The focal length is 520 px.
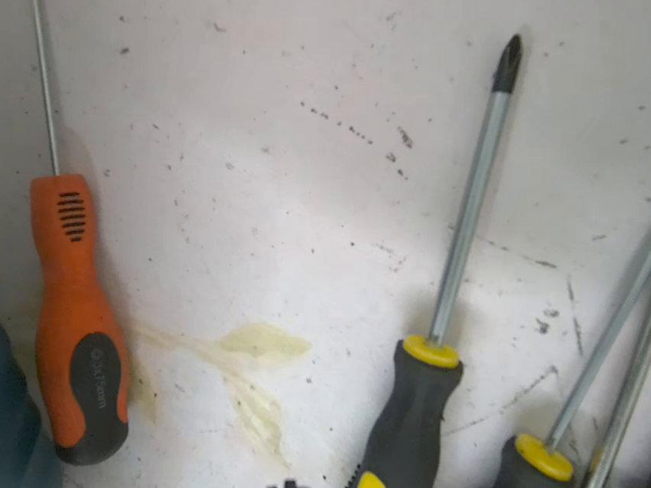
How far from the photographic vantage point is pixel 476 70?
0.133 meters

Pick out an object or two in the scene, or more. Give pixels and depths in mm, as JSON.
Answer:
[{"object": "orange screwdriver", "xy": [75, 318], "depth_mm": 149}]

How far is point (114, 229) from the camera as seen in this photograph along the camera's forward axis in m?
0.159

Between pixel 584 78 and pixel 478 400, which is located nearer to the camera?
pixel 584 78

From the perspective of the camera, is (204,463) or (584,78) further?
(204,463)

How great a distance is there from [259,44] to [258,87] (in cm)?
1.1

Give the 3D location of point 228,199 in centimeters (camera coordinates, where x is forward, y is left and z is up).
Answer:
(15.1, 2.9, 1.3)

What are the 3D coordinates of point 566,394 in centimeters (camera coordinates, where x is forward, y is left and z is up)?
(14.5, -6.3, -3.7)

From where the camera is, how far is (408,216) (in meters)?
0.143

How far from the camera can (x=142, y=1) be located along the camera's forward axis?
0.471ft

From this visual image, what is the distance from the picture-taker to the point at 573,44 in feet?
0.421

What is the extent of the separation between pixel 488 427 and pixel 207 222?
0.318ft

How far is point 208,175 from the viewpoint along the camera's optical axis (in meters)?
0.150

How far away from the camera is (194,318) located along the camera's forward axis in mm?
161

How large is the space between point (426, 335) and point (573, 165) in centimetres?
5.5

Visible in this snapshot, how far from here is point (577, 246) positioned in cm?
13.7

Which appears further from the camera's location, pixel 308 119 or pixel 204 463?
pixel 204 463

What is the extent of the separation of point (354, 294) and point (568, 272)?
0.180ft
